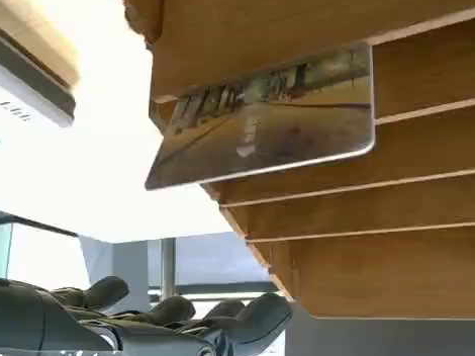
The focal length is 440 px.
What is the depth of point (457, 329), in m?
0.282
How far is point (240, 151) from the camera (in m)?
0.104
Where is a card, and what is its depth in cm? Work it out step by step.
Pixel: (261, 118)
Edges: (164, 136), (374, 96)
Size in the image = √((374 − 164)² + (136 − 96)²) = 214 px
Physical size ≈ 5.6 cm
Distance from the camera = focal length × physical size / size in the image = 440 × 5.6 / 214 = 11.5 cm
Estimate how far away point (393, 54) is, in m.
0.129
